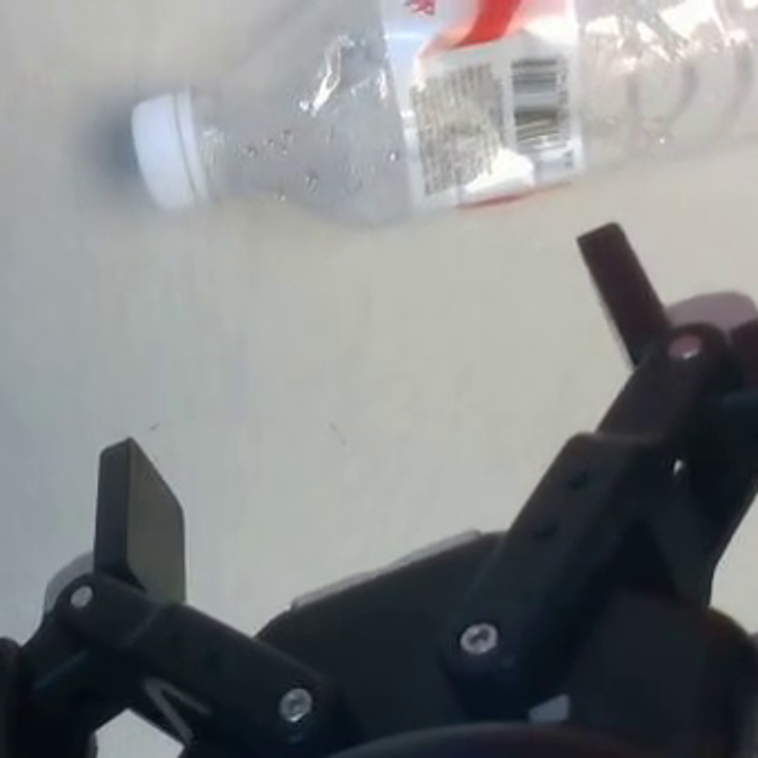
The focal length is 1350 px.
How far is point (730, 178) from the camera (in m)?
0.44
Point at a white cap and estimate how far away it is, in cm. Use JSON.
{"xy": [165, 127], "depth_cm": 38.4}
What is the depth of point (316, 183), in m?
0.38
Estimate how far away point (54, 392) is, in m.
0.48
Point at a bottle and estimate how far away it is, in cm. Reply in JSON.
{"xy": [383, 112], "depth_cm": 36.1}
